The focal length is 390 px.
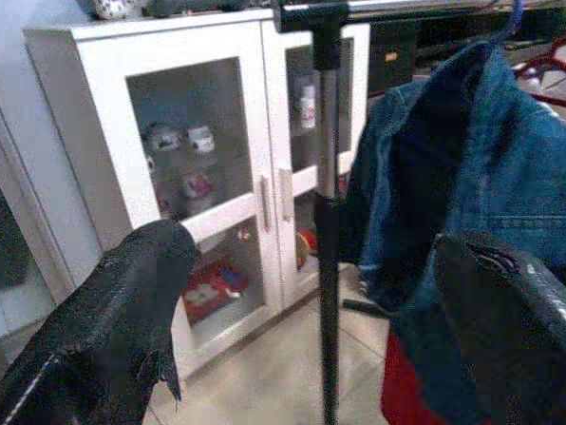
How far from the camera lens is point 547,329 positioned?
6.3 centimetres

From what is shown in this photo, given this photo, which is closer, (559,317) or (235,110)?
(559,317)

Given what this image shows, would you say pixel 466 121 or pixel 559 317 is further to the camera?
pixel 466 121

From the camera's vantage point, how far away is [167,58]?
2.200 feet

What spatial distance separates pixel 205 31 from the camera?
2.297 feet

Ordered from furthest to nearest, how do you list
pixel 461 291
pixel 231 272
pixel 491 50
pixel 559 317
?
1. pixel 231 272
2. pixel 491 50
3. pixel 461 291
4. pixel 559 317

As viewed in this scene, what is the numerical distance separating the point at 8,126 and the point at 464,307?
1034 mm

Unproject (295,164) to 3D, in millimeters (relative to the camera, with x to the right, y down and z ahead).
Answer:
(35, -129, 1045)

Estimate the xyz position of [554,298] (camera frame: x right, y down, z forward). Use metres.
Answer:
(0.046, 0.015, 0.066)

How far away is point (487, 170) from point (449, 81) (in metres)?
0.099

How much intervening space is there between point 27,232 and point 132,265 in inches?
44.48

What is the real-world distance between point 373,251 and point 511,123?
0.192 meters

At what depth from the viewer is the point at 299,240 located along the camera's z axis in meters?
1.129

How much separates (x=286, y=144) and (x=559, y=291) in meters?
0.864

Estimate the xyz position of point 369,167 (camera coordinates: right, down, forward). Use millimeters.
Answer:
(101, -52, 452)

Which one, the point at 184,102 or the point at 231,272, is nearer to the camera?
the point at 184,102

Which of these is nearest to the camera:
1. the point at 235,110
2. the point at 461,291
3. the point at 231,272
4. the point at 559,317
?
the point at 559,317

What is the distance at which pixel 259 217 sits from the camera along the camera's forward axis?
93.8 centimetres

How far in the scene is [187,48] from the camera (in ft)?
2.254

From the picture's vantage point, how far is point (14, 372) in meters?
0.056

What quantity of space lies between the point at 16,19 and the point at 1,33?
0.043 metres

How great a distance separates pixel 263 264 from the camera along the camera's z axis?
1014 millimetres

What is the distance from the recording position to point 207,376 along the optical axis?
101.9 cm
